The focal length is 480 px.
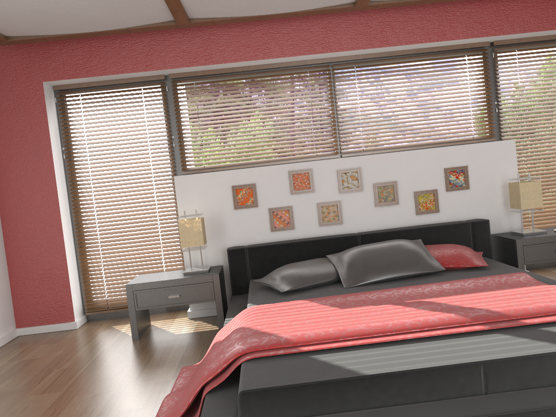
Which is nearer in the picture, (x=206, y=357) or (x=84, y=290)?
(x=206, y=357)

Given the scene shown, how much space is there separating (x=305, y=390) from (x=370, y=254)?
169 centimetres

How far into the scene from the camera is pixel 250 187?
4021 mm

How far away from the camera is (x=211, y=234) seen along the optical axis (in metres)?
4.03

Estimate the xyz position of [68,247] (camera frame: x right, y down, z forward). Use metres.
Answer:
(-1.81, 0.33, 4.15)

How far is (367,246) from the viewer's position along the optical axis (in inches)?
135

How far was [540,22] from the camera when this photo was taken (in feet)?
13.6

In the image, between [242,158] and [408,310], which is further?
[242,158]

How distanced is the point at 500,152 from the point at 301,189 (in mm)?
1728

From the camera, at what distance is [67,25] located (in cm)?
345

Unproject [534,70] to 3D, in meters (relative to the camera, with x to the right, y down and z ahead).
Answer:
(2.34, -1.26, 4.41)

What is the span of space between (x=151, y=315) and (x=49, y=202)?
1.30 metres

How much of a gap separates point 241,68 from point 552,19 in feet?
8.90

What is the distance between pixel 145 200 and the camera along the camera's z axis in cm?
429

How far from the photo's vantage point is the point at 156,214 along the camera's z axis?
434 centimetres

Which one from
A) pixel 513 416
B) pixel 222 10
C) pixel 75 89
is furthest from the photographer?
pixel 75 89

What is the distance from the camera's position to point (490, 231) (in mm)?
4120

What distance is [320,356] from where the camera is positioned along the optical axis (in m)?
2.03

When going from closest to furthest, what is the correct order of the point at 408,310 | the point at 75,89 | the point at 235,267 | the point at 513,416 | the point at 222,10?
the point at 513,416
the point at 408,310
the point at 222,10
the point at 235,267
the point at 75,89

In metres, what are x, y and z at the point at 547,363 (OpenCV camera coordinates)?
(1.01, 0.58, 1.81)

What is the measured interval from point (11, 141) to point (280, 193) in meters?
2.29

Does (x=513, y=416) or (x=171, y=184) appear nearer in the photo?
(x=513, y=416)

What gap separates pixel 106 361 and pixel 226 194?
5.16 ft
